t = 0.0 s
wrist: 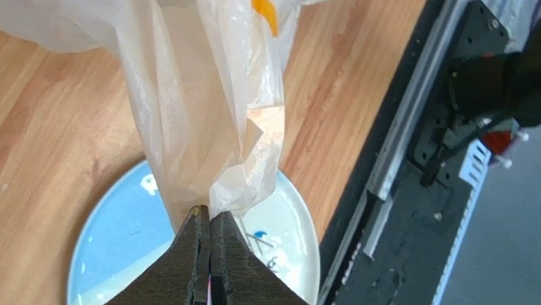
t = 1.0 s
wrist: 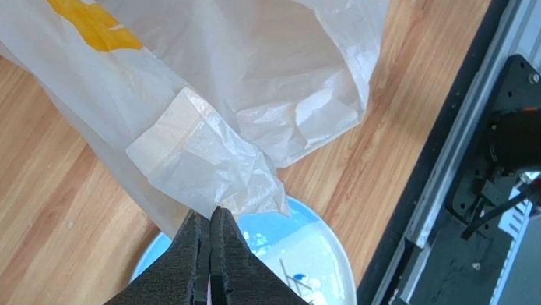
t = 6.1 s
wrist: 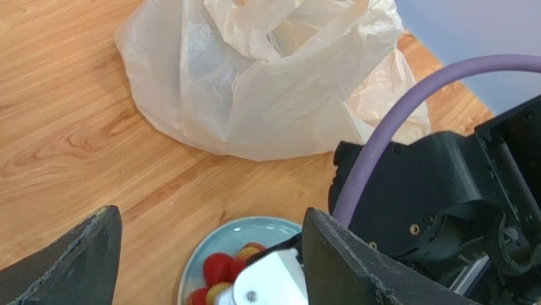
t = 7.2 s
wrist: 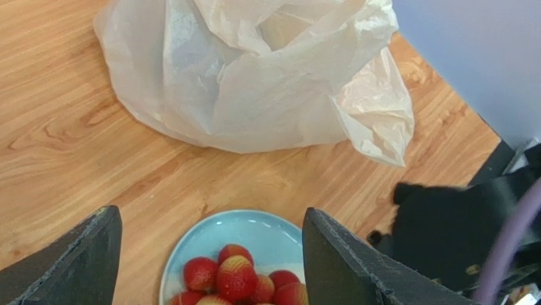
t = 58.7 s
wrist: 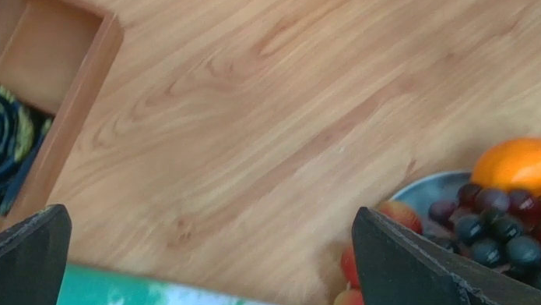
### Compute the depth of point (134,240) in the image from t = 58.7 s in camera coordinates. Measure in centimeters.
39.1

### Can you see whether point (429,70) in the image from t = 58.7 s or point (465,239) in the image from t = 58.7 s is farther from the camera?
point (429,70) in the image from t = 58.7 s

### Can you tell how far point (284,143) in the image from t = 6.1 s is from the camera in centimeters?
49.8

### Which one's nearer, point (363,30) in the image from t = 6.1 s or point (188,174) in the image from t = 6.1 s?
point (363,30) in the image from t = 6.1 s

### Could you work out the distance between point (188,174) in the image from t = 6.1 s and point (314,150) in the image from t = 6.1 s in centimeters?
14.6

